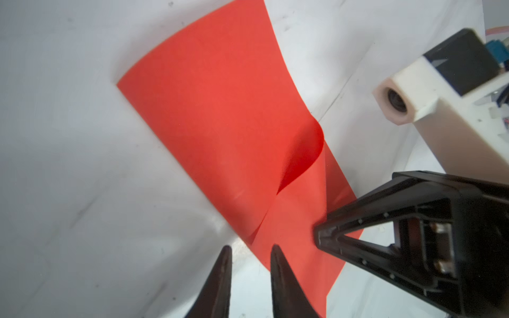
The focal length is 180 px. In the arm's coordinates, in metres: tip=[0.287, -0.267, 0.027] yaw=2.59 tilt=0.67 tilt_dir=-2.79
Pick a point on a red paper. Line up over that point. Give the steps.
Red paper: pixel (211, 89)
Going straight down, the gripper lands at: (235, 242)
Offset right in the picture ≈ -0.018 m
Offset up in the picture ≈ 0.085 m
Picture right, in the arm's axes = (cos(yaw), sin(yaw)) = (cos(2.59), sin(2.59)) = (-0.852, 0.524)
Picture up, in the arm's axes = (-sin(yaw), cos(yaw)) = (-0.524, -0.852)
Move = offset right × picture right + offset up × picture up = -0.018 × (-0.852, 0.524) + 0.085 × (-0.524, -0.852) = (-0.029, -0.082) m
New position = tip + move = (0.287, -0.267) + (-0.029, -0.082) = (0.258, -0.349) m
Length of the move = √((-0.029)² + (-0.082)²) = 0.087 m
Already lined up (within 0.02 m)? 0.087 ≥ 0.02, so no
